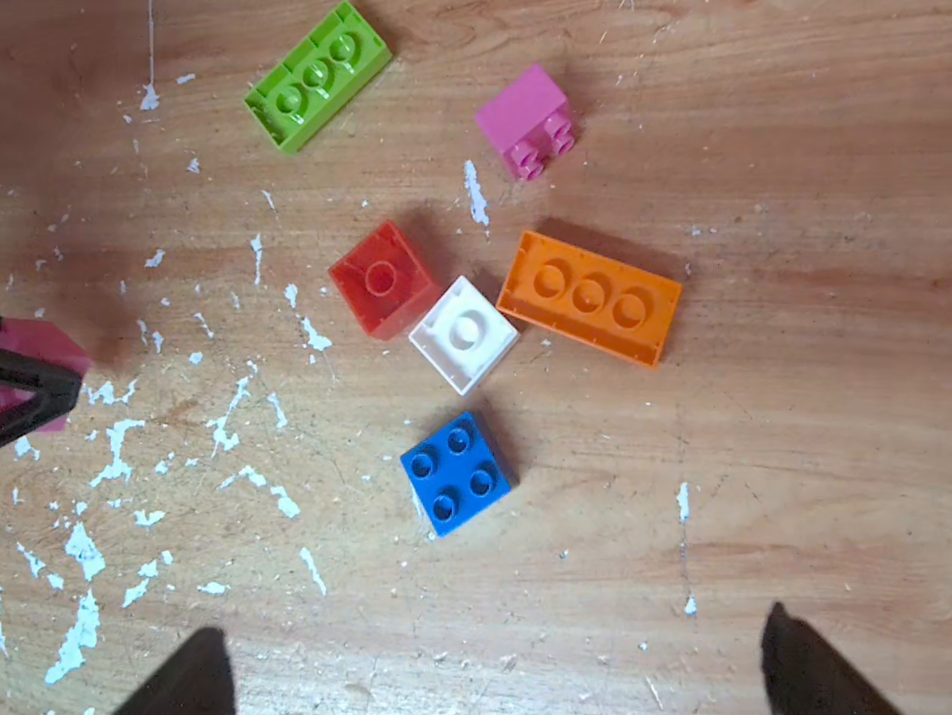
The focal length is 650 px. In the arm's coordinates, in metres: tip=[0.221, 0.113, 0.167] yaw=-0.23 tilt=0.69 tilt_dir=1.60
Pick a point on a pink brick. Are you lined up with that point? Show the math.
Pink brick: pixel (522, 120)
Where the gripper would land if lowered straight down: (590, 517)
Offset right in the image ≈ -0.021 m
Offset up in the image ≈ 0.137 m
Image right, in the arm's axes = (cos(yaw), sin(yaw)) = (cos(-0.23), sin(-0.23)) = (0.974, -0.228)
Image up, in the arm's axes = (-sin(yaw), cos(yaw)) = (0.228, 0.974)
Move = offset right × image right + offset up × image up = -0.021 × (0.974, -0.228) + 0.137 × (0.228, 0.974) = (0.011, 0.138) m
Target = tip + move = (0.221, 0.113) + (0.011, 0.138) = (0.232, 0.251) m
Distance to move = √(0.011² + 0.138²) = 0.138 m
Lined up (within 0.02 m)? 0.138 ≥ 0.02, so no
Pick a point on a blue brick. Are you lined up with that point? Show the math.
Blue brick: pixel (451, 464)
Where the gripper would land if lowered straight down: (590, 517)
Offset right in the image ≈ -0.049 m
Offset up in the image ≈ 0.018 m
Image right, in the arm's axes = (cos(yaw), sin(yaw)) = (cos(-0.23), sin(-0.23)) = (0.974, -0.228)
Image up, in the arm's axes = (-sin(yaw), cos(yaw)) = (0.228, 0.974)
Move = offset right × image right + offset up × image up = -0.049 × (0.974, -0.228) + 0.018 × (0.228, 0.974) = (-0.044, 0.029) m
Target = tip + move = (0.221, 0.113) + (-0.044, 0.029) = (0.177, 0.142) m
Distance to move = √((-0.044)² + 0.029²) = 0.053 m
Lined up (within 0.02 m)? 0.053 ≥ 0.02, so no
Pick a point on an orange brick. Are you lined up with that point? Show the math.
Orange brick: pixel (574, 290)
Where the gripper would land if lowered straight down: (590, 517)
Offset right in the image ≈ -0.004 m
Offset up in the image ≈ 0.079 m
Image right, in the arm's axes = (cos(yaw), sin(yaw)) = (cos(-0.23), sin(-0.23)) = (0.974, -0.228)
Image up, in the arm's axes = (-sin(yaw), cos(yaw)) = (0.228, 0.974)
Move = offset right × image right + offset up × image up = -0.004 × (0.974, -0.228) + 0.079 × (0.228, 0.974) = (0.014, 0.078) m
Target = tip + move = (0.221, 0.113) + (0.014, 0.078) = (0.235, 0.191) m
Distance to move = √(0.014² + 0.078²) = 0.079 m
Lined up (within 0.02 m)? 0.079 ≥ 0.02, so no
